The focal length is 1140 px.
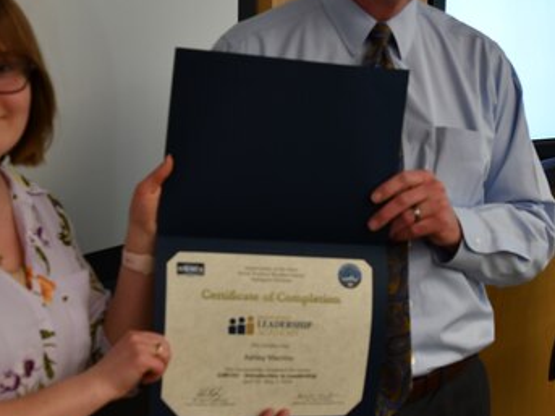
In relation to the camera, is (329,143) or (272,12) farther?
(272,12)

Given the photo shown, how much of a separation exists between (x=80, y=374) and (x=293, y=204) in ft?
1.14

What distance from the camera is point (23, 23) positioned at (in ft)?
4.48

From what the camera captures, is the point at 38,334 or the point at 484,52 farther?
the point at 484,52

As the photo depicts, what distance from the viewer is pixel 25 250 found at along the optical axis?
143 centimetres

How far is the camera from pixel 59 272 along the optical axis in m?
1.47

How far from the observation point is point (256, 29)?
181 cm

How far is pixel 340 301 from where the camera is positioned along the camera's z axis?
1.54m

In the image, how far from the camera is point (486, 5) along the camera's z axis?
10.7 ft

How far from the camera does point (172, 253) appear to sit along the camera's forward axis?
1.47m

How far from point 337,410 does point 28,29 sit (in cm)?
65

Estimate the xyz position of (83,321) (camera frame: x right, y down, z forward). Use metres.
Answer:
(-0.25, 0.14, 1.47)

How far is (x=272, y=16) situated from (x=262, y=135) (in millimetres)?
399

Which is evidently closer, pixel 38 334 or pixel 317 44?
pixel 38 334

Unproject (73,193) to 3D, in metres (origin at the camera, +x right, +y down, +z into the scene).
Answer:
(-0.32, -0.02, 1.82)

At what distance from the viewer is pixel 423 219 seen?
1610 mm

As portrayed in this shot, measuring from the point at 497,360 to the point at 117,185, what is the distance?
1.73m

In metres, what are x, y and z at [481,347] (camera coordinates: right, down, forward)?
(0.34, 0.23, 1.89)

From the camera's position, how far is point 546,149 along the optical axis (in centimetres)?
349

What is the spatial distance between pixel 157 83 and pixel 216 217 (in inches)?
23.2

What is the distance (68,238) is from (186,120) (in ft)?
0.75
